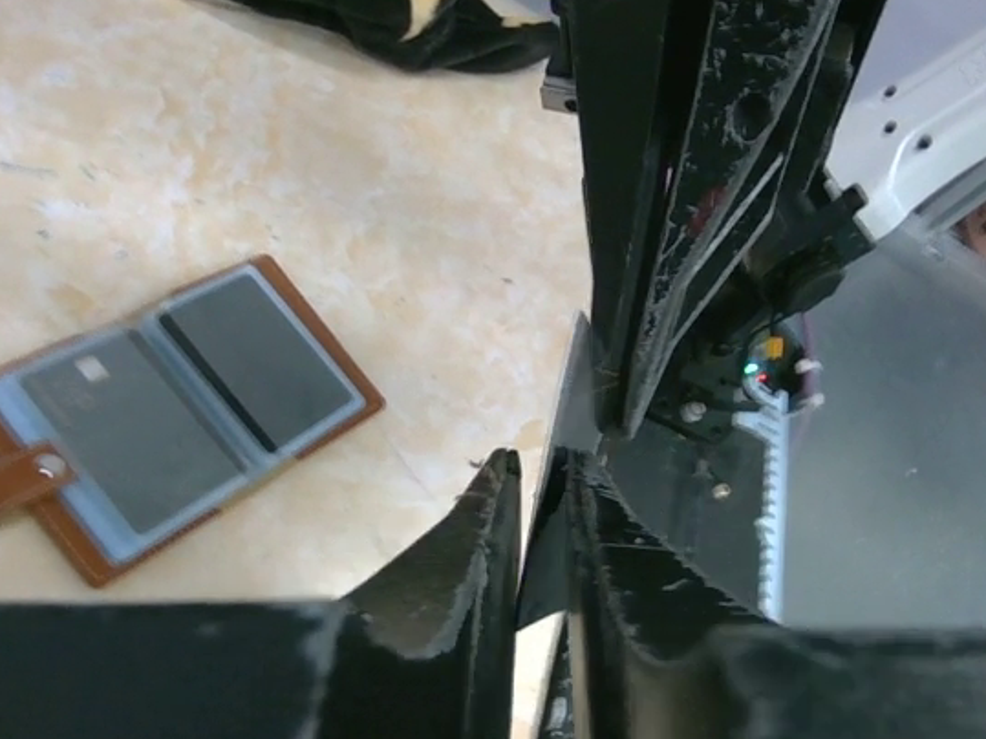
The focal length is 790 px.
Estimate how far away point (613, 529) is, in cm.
10.6
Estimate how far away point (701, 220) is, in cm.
16.6
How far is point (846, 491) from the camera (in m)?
0.56
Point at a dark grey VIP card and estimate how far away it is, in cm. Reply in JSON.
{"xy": [143, 449], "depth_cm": 33.6}
